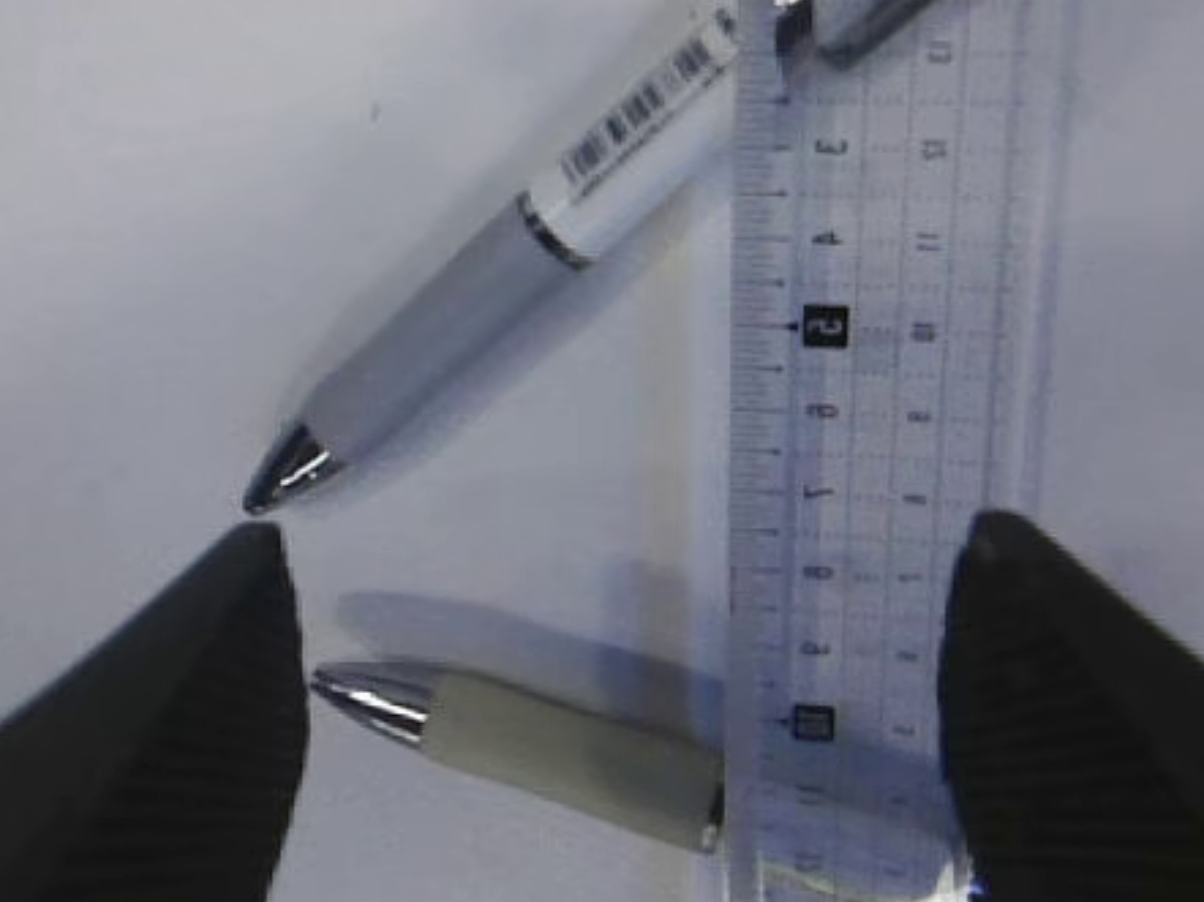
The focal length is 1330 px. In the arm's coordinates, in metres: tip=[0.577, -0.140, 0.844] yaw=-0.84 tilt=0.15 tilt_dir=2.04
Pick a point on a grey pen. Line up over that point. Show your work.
Grey pen: at (513, 262)
Spot straight below the gripper: (660, 341)
Offset right in the image ≈ -0.016 m
Offset up in the image ≈ 0.013 m
Image right, in the arm's axes = (cos(yaw), sin(yaw)) = (cos(-0.84), sin(-0.84)) = (0.667, -0.745)
Image up, in the arm's axes = (-sin(yaw), cos(yaw)) = (0.745, 0.667)
Move = offset right · image right + offset up · image up = -0.016 · (0.667, -0.745) + 0.013 · (0.745, 0.667) = (-0.001, 0.021) m
Goal = tip + move = (0.577, -0.140) + (-0.001, 0.021) = (0.576, -0.119) m
Length of the move = √((-0.001)² + 0.021²) = 0.021 m
Lined up before the move (within 0.02 m)? 0.021 ≥ 0.02, so no
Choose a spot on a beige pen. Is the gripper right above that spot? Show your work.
Beige pen: at (567, 748)
Spot straight below the gripper: (660, 341)
Offset right in the image ≈ -0.010 m
Offset up in the image ≈ -0.053 m
Image right, in the arm's axes = (cos(yaw), sin(yaw)) = (cos(-0.84), sin(-0.84)) = (0.667, -0.745)
Image up, in the arm's axes = (-sin(yaw), cos(yaw)) = (0.745, 0.667)
Move = offset right · image right + offset up · image up = -0.010 · (0.667, -0.745) + (-0.053) · (0.745, 0.667) = (-0.046, -0.028) m
Goal = tip + move = (0.577, -0.140) + (-0.046, -0.028) = (0.531, -0.168) m
Length of the move = √((-0.046)² + (-0.028)²) = 0.054 m
Lined up (within 0.02 m)? 0.054 ≥ 0.02, so no
